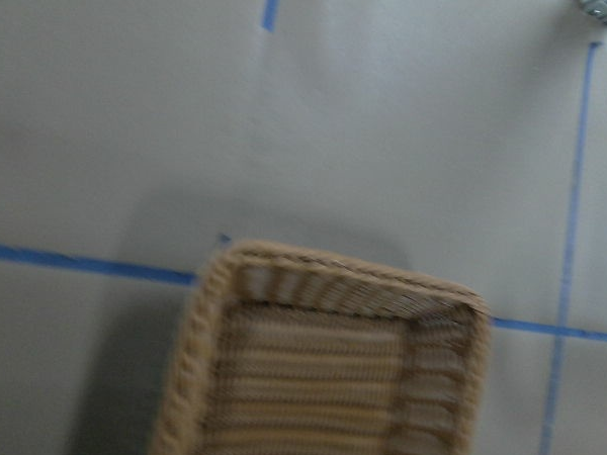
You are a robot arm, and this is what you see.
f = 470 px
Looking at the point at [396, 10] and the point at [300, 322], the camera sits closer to the point at [300, 322].
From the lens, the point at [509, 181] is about 49 centimeters away.
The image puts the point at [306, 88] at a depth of 39 centimeters.
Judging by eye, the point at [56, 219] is 30 centimeters from the camera.
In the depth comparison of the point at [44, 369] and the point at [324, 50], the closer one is the point at [44, 369].
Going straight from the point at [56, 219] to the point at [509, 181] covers 42 centimeters.
